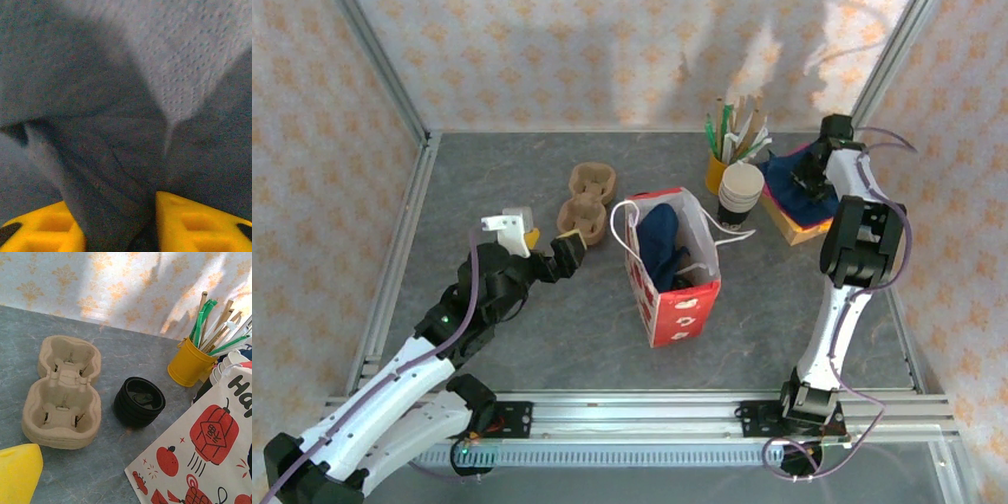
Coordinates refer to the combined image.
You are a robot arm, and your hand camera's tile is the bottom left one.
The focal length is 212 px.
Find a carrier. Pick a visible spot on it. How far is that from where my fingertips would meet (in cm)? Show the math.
Where the fingertips would meet: at (143, 453), depth: about 9.4 cm
Carrier: at (62, 391), depth: about 33.4 cm
Ahead = object depth - fingertip depth = 33.4 - 9.4 = 24.0 cm
Right of the fingertips: about -12.5 cm
Down from the fingertips: about -0.9 cm
Total distance = sqrt(ahead^2 + right^2 + down^2) = sqrt(24.0^2 + (-12.5)^2 + (-0.9)^2) = 27.1 cm
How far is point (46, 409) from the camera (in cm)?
33.2
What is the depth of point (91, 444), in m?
0.355
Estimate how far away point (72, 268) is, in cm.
50.9
